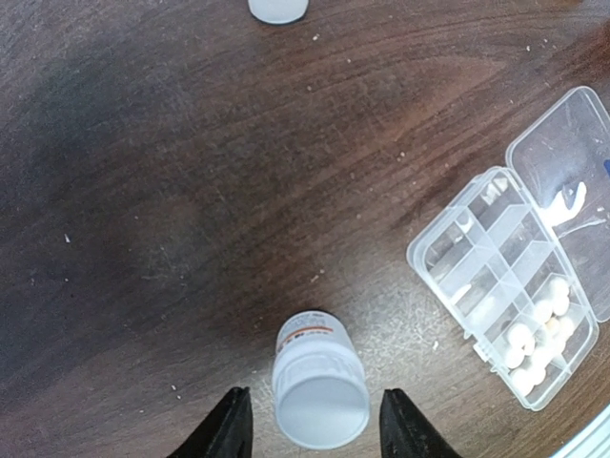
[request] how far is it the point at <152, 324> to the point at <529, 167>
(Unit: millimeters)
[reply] 209 mm
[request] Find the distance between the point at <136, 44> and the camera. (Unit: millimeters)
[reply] 129 mm
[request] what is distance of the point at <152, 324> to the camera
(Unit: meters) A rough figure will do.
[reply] 0.14 m
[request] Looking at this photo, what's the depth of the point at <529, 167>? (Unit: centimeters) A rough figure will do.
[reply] 14 cm
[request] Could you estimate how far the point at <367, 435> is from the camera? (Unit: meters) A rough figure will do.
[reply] 0.15 m
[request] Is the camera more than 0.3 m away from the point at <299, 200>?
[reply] no
